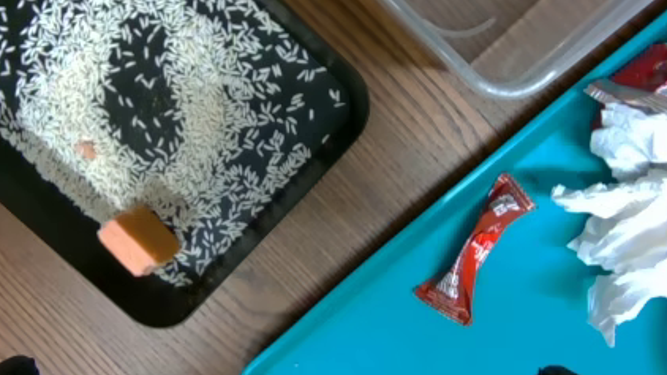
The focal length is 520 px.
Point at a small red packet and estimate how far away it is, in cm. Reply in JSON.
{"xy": [446, 295], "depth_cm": 29.1}
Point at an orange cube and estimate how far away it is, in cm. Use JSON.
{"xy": [136, 236], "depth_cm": 29.0}
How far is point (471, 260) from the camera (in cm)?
29.4
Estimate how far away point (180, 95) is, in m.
0.303
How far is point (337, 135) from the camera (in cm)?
29.8
